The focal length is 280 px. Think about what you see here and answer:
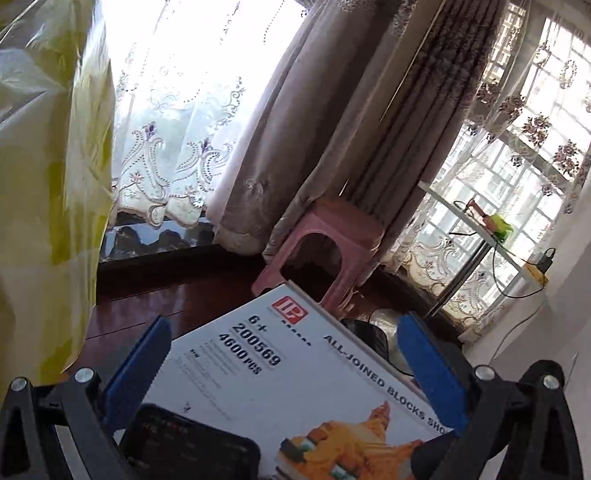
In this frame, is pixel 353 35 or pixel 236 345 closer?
pixel 236 345

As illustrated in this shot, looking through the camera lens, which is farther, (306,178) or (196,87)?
(306,178)

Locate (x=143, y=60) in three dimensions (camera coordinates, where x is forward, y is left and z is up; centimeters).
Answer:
(57.3, 42.6, 51.3)

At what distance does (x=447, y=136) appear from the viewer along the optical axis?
1132 mm

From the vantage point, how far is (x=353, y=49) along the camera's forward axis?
0.720 m

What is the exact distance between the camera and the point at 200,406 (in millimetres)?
163

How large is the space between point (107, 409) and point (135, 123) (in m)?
0.892

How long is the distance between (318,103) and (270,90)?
181mm

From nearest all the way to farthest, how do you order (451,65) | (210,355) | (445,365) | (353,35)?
(445,365) → (210,355) → (353,35) → (451,65)

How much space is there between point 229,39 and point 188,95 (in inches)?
8.96

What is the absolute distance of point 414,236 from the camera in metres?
1.620

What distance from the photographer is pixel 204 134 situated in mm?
899

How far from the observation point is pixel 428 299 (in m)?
1.783

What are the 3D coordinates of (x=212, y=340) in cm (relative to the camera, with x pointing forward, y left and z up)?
(22.0, 7.1, -8.7)

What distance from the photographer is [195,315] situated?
0.990m

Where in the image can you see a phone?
(192,458)

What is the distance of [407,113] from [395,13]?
622 millimetres

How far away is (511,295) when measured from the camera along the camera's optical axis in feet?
4.934
